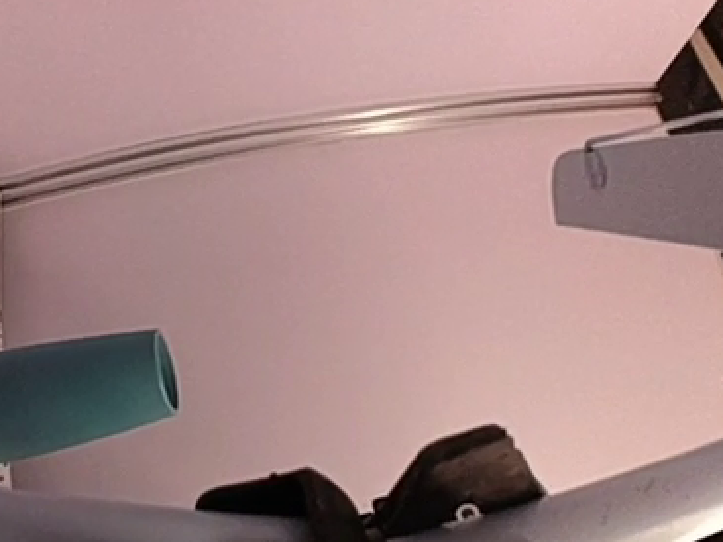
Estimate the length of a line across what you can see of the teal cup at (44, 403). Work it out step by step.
Real size: about 8.4 cm
Edges: (33, 346), (54, 450)
Size in the image = sqrt((54 - 33)^2 + (450 - 346)^2) = 106 px
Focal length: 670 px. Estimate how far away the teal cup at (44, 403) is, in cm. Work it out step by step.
Distance = focal length * real size / size in the image = 670 * 8.4 / 106 = 53.1 cm
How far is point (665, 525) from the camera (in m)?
0.113
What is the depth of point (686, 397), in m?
0.749
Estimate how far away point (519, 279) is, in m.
0.792
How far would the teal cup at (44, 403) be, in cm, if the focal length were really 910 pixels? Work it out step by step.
Distance = focal length * real size / size in the image = 910 * 8.4 / 106 = 72.1 cm
